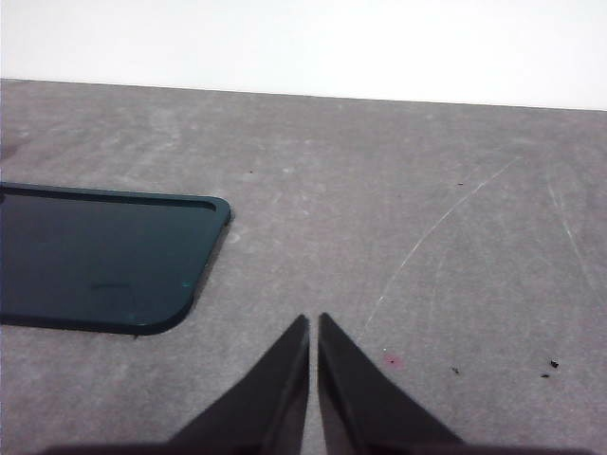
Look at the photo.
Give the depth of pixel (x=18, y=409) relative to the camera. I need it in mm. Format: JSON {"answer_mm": 222}
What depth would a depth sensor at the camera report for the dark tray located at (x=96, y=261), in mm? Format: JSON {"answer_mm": 323}
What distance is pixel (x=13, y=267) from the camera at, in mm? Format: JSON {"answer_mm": 314}
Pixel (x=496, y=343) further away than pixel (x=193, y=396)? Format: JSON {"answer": true}
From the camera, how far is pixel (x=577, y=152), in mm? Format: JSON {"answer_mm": 547}
